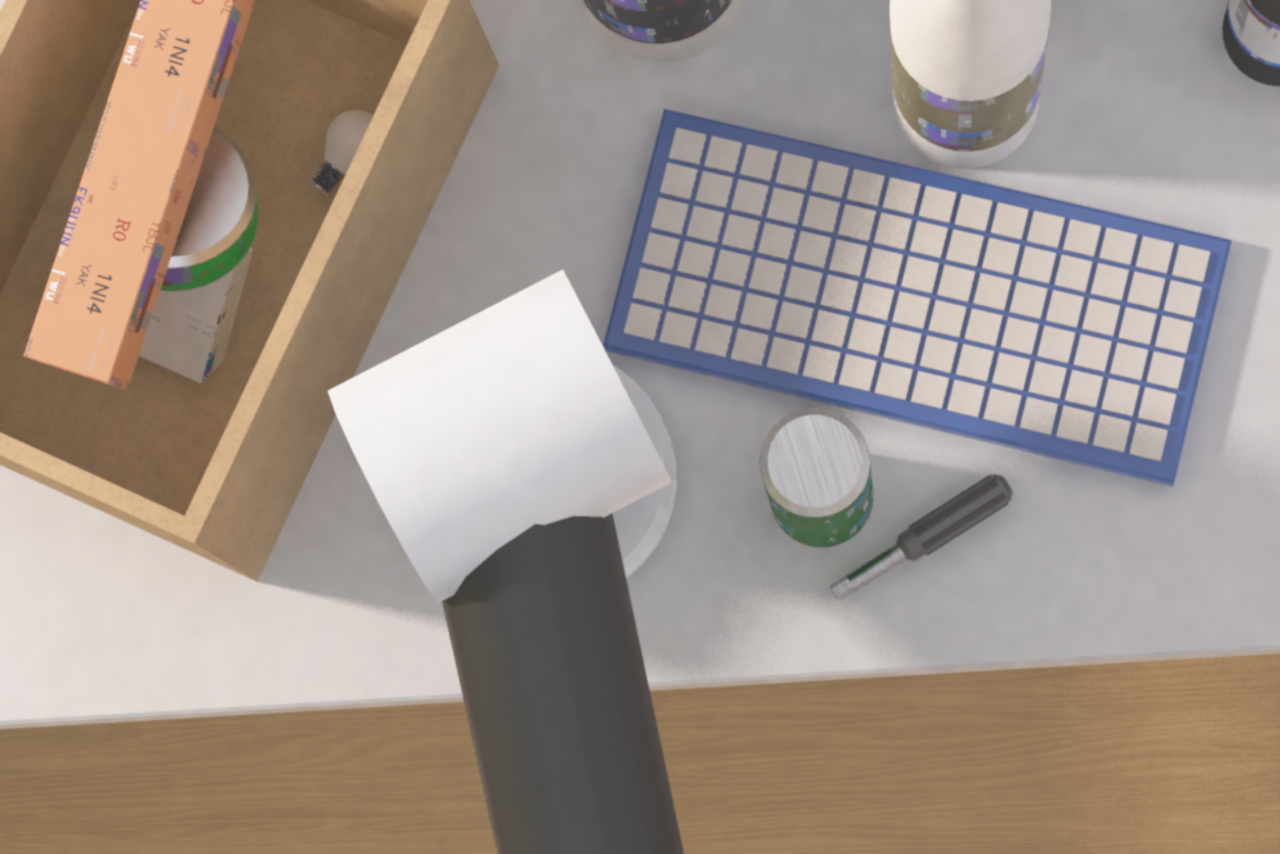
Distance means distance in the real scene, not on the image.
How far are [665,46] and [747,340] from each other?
15.8 cm

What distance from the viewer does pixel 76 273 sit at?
71.49 inches

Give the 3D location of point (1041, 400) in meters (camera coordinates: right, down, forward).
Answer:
(0.205, -0.014, 1.904)

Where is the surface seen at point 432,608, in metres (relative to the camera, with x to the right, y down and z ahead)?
(-0.107, 0.094, 1.929)

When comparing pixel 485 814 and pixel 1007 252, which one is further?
pixel 485 814

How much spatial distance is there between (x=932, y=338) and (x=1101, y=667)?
756 millimetres

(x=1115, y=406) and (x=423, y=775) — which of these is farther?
(x=423, y=775)

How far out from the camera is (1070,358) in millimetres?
1909

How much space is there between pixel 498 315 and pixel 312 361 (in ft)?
1.228

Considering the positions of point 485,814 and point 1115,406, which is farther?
point 485,814

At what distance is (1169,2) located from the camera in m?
1.947

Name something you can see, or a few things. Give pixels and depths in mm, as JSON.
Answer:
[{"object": "screwdriver", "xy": [932, 531], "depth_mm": 1898}, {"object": "can", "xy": [817, 477], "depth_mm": 1789}]

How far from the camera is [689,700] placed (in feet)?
8.645

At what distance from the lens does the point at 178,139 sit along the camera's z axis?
5.960 ft

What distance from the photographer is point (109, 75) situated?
198.1cm

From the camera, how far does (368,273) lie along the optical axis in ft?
6.172

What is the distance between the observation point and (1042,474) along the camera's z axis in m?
1.915

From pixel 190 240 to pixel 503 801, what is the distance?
45.7 centimetres
